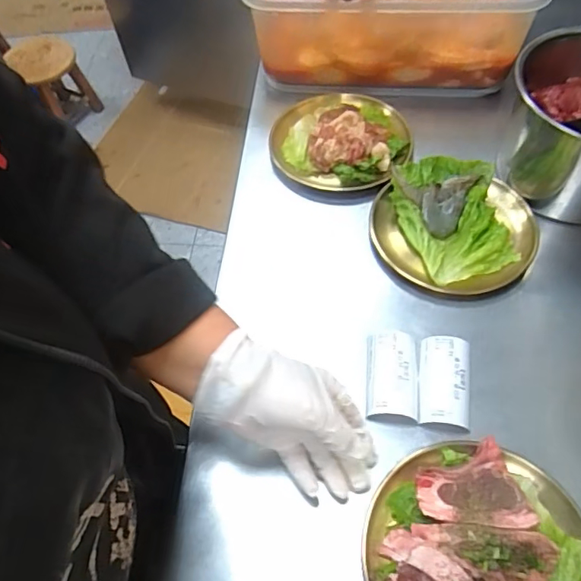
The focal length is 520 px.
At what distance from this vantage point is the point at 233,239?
2.208 ft

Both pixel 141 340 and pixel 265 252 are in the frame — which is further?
pixel 265 252

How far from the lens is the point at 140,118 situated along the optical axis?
1.726 metres

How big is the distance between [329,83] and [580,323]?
412 mm

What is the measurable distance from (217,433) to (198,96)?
1560mm

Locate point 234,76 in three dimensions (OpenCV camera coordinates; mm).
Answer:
(-174, -665, 1606)

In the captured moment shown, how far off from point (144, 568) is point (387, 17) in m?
0.689

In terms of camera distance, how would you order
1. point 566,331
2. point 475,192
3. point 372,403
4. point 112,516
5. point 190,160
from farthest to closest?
1. point 190,160
2. point 475,192
3. point 566,331
4. point 372,403
5. point 112,516

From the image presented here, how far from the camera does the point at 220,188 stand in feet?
5.341

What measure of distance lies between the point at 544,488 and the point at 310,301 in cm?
33.7

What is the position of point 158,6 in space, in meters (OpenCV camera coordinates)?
(-0.390, -0.840, 1.530)

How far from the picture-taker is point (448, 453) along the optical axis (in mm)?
412

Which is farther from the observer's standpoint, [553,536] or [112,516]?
[553,536]

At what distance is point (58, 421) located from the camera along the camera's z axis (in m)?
0.201

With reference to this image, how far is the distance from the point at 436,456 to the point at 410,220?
237 millimetres

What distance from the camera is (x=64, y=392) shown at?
0.676ft

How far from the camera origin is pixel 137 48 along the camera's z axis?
1.708 metres

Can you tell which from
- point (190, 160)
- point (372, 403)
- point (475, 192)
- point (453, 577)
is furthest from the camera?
point (190, 160)

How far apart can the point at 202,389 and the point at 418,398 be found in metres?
0.192

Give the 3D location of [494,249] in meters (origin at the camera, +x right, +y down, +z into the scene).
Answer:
(0.204, -0.041, 0.517)

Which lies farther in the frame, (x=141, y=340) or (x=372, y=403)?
(x=372, y=403)

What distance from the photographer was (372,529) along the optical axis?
39.4cm

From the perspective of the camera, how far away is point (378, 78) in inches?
25.59
